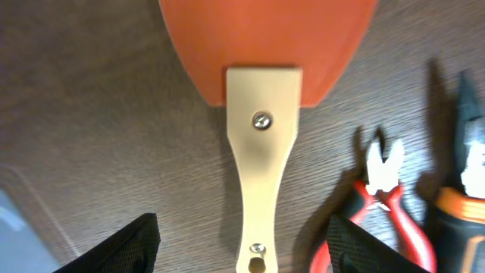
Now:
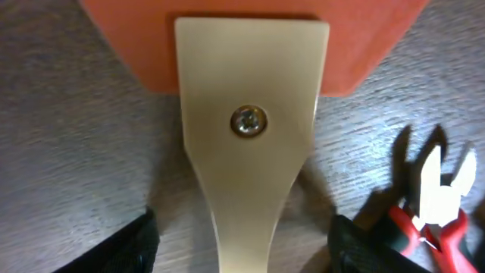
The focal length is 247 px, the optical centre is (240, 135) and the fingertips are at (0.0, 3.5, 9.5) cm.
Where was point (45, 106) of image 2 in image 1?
[145, 114]
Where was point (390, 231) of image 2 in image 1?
[354, 197]
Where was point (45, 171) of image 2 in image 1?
[136, 155]
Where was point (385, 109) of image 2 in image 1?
[344, 116]
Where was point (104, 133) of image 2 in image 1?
[176, 131]
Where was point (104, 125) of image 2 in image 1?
[177, 126]
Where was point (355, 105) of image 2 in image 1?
[326, 113]
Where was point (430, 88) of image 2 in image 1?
[370, 103]
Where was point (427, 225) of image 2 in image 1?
[378, 191]
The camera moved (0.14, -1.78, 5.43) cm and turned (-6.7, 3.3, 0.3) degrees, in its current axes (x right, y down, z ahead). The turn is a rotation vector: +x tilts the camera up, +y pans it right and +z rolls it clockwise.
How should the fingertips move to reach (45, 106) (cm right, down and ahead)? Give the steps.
In image 1: (145, 114)
Lens distortion: small
With the camera's turn undone = (145, 114) rotated by (6.7, -3.3, -0.3) degrees = (126, 84)
Disparity in x = 126 − 45 = 81 px
Pixels from centre = 126 − 240 = -114 px
Depth = (focal length × move right − pixels from centre × move ahead) ÷ disparity = (247 × 0.14 − (-114) × 5.43) ÷ 81 = (34.58 − (-619.02)) ÷ 81 = 653.6 ÷ 81 = 8.1 cm
Right of the camera = (x − centre x) × depth ÷ focal length = (45 − 240) × 8.1 ÷ 247 = -6.4 cm
Down from the camera = (y − centre y) × depth ÷ focal length = (106 − 135) × 8.1 ÷ 247 = -1.0 cm
Offset = (right, down, depth) − fingertips = (-6.4, -1.0, 8.1) − (0.0, 3.5, 9.5) = (-6.4, -4.5, -1.4) cm
If I closed now, would that point be between the fingertips? no
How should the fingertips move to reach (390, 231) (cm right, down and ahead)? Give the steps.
In image 1: (354, 197)
Lens distortion: small
With the camera's turn undone = (354, 197) rotated by (6.7, -3.3, -0.3) degrees = (335, 165)
Disparity in y = 165 − 231 = -66 px
Pixels from centre = 165 − 135 = 30 px
Depth = (focal length × move down − pixels from centre × move ahead) ÷ disparity = (247 × (-1.78) − 30 × 5.43) ÷ (-66) = (-439.66 − 162.9) ÷ (-66) = -602.56 ÷ (-66) = 9.1 cm
Right of the camera = (x − centre x) × depth ÷ focal length = (390 − 240) × 9.1 ÷ 247 = 5.5 cm
Down from the camera = (y − centre y) × depth ÷ focal length = (231 − 135) × 9.1 ÷ 247 = 3.5 cm
Offset = (right, down, depth) − fingertips = (5.5, 3.5, 9.1) − (0.0, 3.5, 9.5) = (5.5, 0.0, -0.4) cm
If I closed now, would that point be between the fingertips? no
